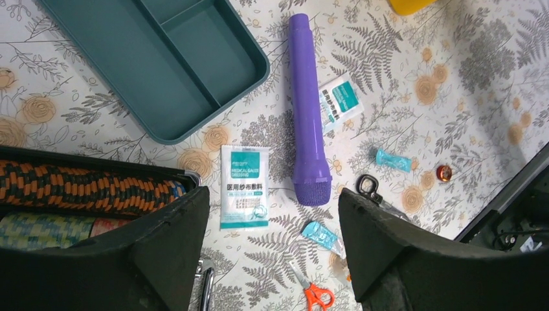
(1) Is the gauze sachet at [245, 160] less than 2.9 centimetres wide from edge to edge? Answer yes or no.
Solution: No.
(2) Is the tray at [172, 50] to the left or right of the purple plastic torch-shaped cylinder at [311, 170] in the image?
Solution: Left.
(3) is the tray at [172, 50] down or up from the gauze sachet at [245, 160] in the frame
Solution: Up.
(4) what move in the camera's directions, left/right, up/down and forward/back, gets the purple plastic torch-shaped cylinder at [311, 170] to where the gauze sachet at [245, 160] is? Use centimetres.
Solution: Left 7.9 centimetres, up 1.1 centimetres and forward 1.3 centimetres.
